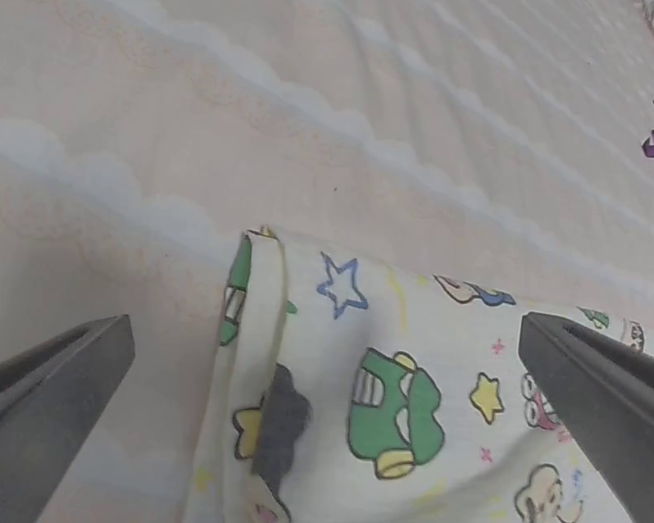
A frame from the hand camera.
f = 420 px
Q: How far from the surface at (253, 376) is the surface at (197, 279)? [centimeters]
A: approximately 4 cm
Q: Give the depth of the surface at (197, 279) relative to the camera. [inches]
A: approximately 6 in
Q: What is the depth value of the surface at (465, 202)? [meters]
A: approximately 0.22 m
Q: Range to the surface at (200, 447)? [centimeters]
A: approximately 13 cm
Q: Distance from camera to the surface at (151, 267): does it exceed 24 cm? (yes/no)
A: no
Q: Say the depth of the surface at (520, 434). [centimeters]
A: approximately 20 cm
